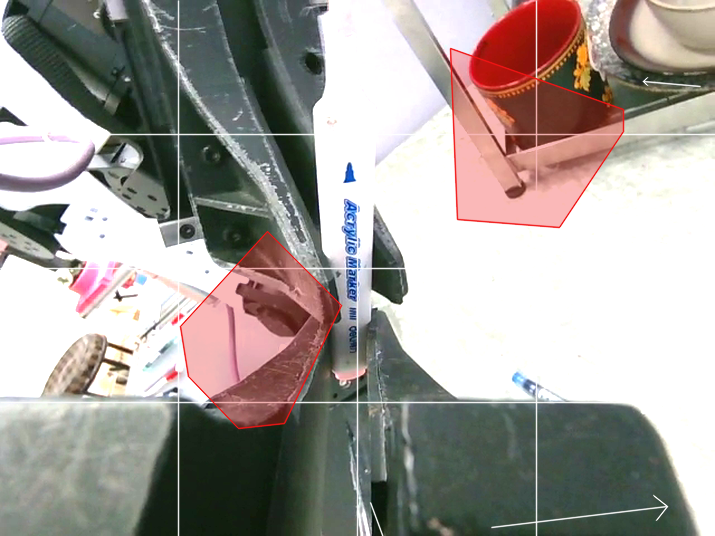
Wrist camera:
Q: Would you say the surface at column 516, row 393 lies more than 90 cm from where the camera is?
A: no
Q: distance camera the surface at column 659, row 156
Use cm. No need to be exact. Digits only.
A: 40
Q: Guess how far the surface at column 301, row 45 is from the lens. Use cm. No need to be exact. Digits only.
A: 14
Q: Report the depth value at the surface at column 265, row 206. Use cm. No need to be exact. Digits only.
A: 14
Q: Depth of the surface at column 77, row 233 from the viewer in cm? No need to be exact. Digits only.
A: 43
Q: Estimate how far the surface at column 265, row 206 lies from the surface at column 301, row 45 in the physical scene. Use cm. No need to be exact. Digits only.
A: 5
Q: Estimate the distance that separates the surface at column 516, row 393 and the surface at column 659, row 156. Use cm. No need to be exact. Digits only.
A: 26
